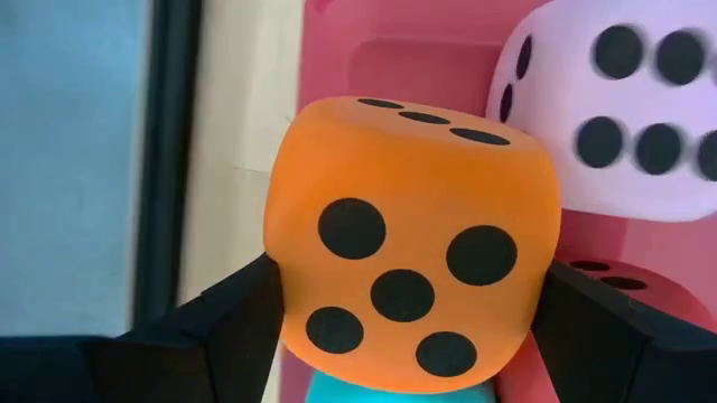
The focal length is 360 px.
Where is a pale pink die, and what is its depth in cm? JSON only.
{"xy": [606, 67], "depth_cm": 10.0}
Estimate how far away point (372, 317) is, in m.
0.093
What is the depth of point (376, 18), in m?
0.162
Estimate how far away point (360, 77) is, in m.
0.169
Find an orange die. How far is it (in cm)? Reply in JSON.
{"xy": [411, 218], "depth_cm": 8.4}
